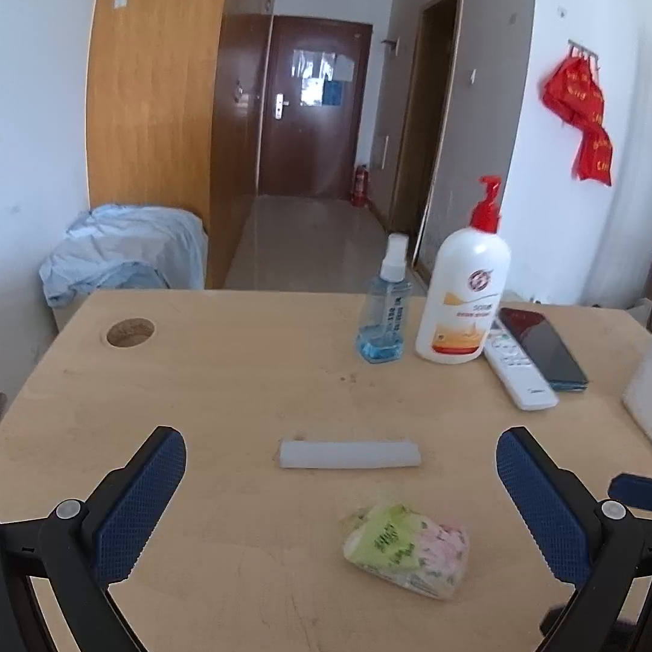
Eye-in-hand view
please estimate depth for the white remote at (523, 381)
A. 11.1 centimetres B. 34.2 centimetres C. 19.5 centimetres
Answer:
B.
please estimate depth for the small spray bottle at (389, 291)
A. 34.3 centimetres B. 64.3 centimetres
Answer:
A.
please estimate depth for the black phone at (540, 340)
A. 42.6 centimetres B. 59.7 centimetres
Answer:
A.
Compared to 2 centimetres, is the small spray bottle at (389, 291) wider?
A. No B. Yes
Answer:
B.
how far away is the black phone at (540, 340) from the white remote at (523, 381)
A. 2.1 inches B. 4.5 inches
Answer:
B.
